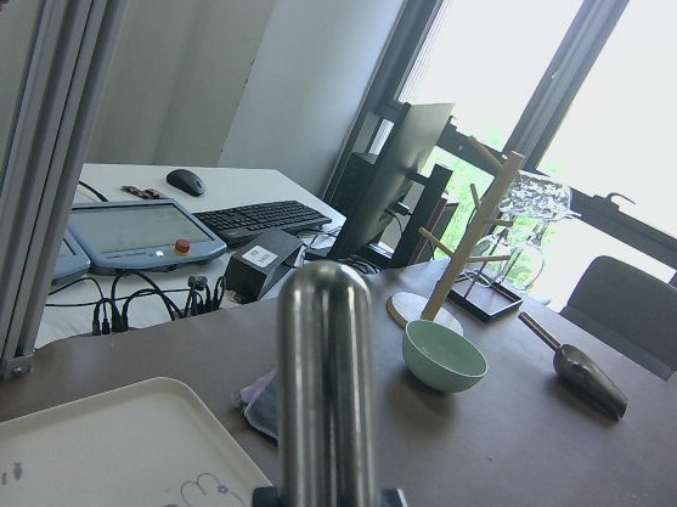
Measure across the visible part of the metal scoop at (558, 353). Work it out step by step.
True size ≈ 26.9 cm
Edges: (519, 314), (621, 416)
Apparent size = √((621 - 519)² + (416 - 314)²) = 144 px
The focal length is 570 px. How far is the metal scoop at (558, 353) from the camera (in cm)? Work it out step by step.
Distance = focal length · true size / apparent size = 570 · 26.9 / 144 = 106.5 cm
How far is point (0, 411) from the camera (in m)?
0.525
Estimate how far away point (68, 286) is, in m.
0.895
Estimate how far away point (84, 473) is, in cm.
49.9
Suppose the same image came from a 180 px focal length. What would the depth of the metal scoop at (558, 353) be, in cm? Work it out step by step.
Distance = focal length · true size / apparent size = 180 · 26.9 / 144 = 33.6 cm
